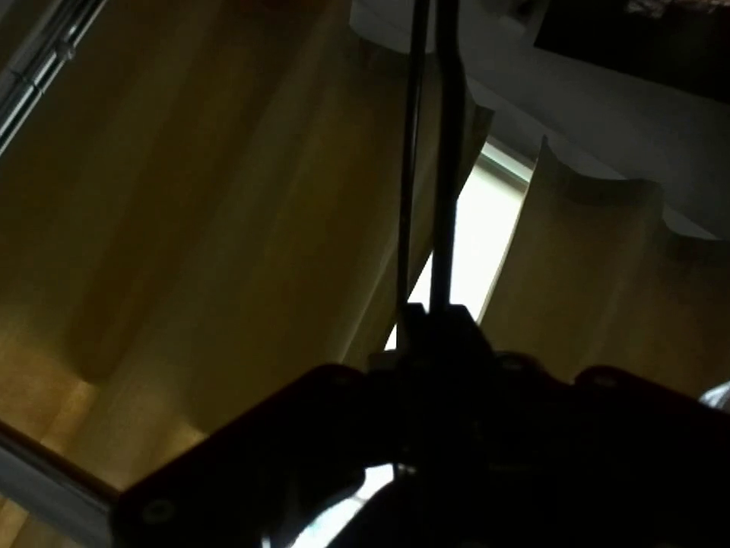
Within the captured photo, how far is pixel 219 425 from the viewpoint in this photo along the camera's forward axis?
1.003 metres

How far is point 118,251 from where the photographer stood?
99.5 centimetres

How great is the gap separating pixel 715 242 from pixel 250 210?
45.84 inches

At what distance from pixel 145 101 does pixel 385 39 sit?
1.829ft

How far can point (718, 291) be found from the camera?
4.631 ft

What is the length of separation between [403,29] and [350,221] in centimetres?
54.7

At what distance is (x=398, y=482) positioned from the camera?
0.093 m

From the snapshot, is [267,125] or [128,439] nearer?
[128,439]

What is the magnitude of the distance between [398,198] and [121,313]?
584 mm

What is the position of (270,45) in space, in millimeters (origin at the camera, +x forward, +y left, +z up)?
(1148, 197, 474)

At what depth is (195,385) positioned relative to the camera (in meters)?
1.003

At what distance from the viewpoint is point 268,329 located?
1.088 meters

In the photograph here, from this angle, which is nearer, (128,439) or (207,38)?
(128,439)

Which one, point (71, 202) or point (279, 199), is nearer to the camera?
point (71, 202)

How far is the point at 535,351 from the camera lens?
4.186ft

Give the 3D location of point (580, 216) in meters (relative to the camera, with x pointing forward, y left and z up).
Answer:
(1.383, -0.517, 0.138)

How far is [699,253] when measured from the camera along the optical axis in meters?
1.472
